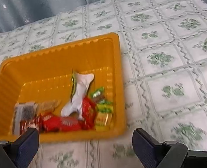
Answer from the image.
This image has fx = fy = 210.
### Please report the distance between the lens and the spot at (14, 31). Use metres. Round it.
0.74 m

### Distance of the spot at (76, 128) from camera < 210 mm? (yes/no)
no

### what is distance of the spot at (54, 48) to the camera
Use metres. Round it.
0.44 m

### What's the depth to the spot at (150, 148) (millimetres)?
104 mm

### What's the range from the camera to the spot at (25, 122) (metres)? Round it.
0.37 m

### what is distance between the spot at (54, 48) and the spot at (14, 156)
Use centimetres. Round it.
37 cm

